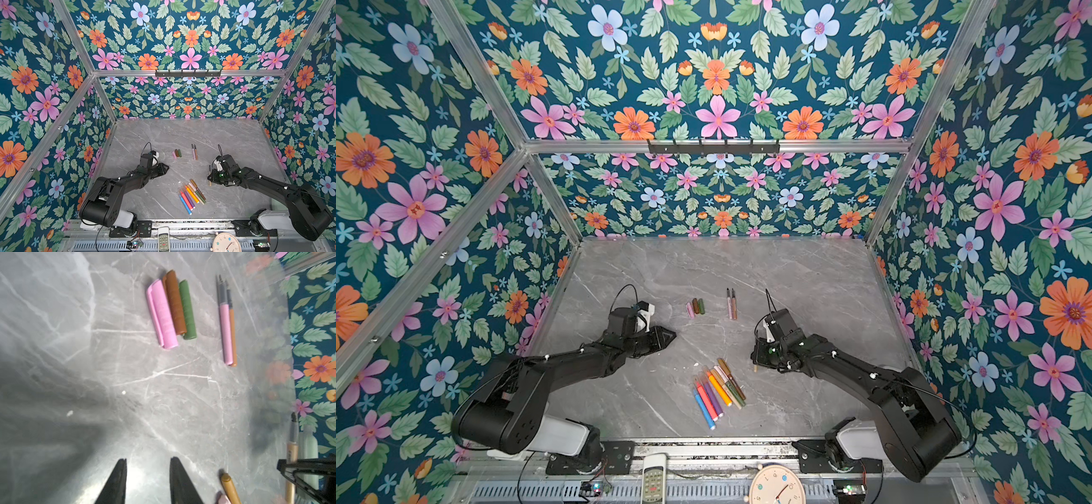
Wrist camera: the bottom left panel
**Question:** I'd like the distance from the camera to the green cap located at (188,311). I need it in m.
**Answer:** Maybe 0.169 m.

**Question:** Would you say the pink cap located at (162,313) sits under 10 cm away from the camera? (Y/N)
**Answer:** N

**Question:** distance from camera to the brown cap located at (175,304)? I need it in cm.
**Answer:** Depth: 15.6 cm.

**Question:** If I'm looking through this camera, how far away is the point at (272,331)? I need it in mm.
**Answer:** The depth is 455 mm.

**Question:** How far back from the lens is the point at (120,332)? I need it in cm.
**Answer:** 12.2 cm.

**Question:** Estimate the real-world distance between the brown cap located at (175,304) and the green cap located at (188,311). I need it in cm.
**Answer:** approx 1.9 cm

